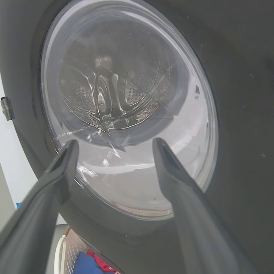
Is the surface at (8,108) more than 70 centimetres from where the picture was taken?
No
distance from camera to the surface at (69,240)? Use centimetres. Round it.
47 centimetres
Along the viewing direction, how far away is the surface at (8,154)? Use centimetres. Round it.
44 centimetres
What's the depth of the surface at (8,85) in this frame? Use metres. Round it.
0.32 metres
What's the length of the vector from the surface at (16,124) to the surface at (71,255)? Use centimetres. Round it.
36 centimetres
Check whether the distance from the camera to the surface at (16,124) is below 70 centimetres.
Yes
